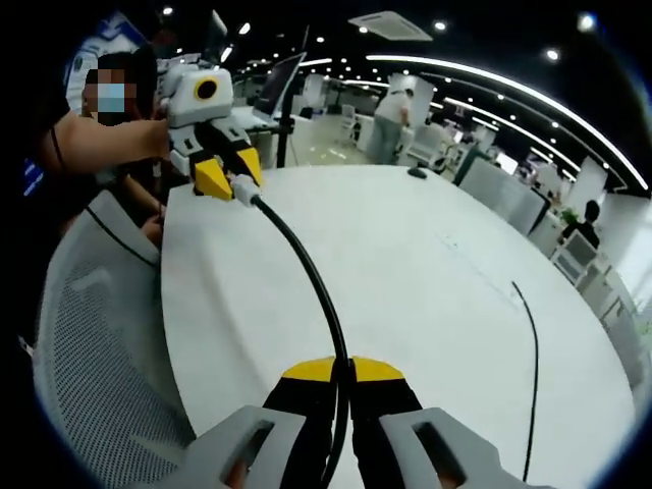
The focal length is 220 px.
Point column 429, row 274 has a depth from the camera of 0.379m.
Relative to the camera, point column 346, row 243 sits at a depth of 0.401m.
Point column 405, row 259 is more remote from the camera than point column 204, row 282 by 0.131m.
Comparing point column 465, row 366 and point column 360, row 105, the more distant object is point column 360, row 105.
